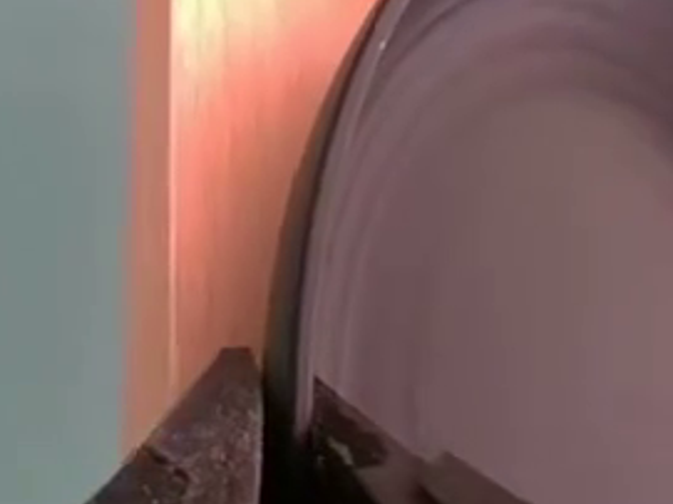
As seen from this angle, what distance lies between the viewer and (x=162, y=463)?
71 millimetres

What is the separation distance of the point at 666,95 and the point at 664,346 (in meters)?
0.052

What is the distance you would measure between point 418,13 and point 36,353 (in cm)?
16.7

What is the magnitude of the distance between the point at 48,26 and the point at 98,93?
0.095ft

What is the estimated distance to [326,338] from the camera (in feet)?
0.390

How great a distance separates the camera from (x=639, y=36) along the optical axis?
0.572 feet

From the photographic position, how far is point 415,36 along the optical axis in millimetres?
135

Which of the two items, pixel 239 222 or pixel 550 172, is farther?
pixel 550 172

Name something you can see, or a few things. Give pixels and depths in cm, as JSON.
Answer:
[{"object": "shelf board", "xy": [214, 63], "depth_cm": 12.6}]

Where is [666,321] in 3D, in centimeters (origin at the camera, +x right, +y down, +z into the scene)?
(6.5, 1.4, 17.7)

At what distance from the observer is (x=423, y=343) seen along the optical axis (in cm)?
13.5

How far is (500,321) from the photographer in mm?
147

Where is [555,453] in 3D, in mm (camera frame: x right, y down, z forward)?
(37, 35, 152)

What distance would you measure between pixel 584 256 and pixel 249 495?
0.111 m

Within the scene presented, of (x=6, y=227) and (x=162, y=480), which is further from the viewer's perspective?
(x=6, y=227)

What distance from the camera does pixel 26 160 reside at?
0.250 m

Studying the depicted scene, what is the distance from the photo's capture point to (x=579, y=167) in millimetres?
165

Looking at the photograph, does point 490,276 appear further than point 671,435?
No
